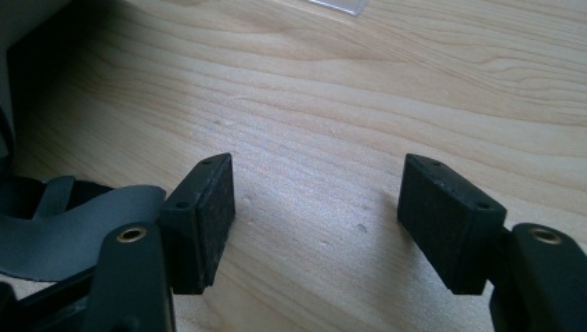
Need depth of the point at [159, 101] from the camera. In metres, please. 0.14m
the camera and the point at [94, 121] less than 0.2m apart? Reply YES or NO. YES
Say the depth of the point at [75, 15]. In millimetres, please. 166mm
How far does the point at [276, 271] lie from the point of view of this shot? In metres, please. 0.10m
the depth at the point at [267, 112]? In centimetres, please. 13cm
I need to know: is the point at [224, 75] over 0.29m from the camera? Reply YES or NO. NO
